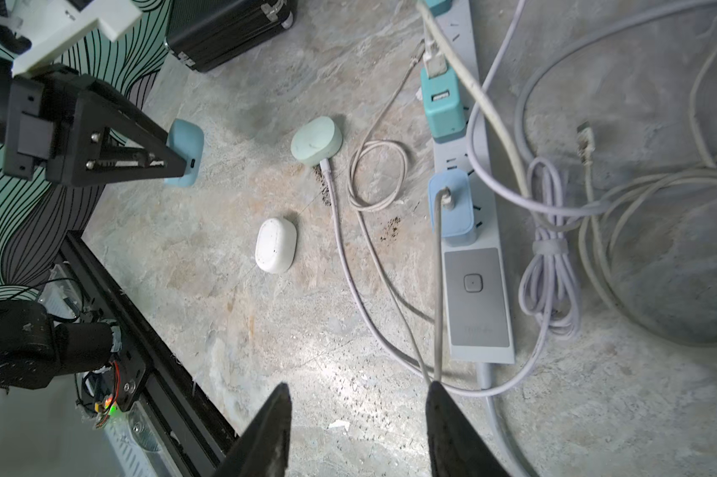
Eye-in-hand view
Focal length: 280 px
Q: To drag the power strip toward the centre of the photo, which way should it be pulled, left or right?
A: left
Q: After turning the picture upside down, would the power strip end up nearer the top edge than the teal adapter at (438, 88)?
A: yes
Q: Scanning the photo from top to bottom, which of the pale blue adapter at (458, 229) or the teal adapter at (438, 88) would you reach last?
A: the pale blue adapter
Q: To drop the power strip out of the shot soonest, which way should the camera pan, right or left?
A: left
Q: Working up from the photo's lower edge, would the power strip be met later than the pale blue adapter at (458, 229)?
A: no
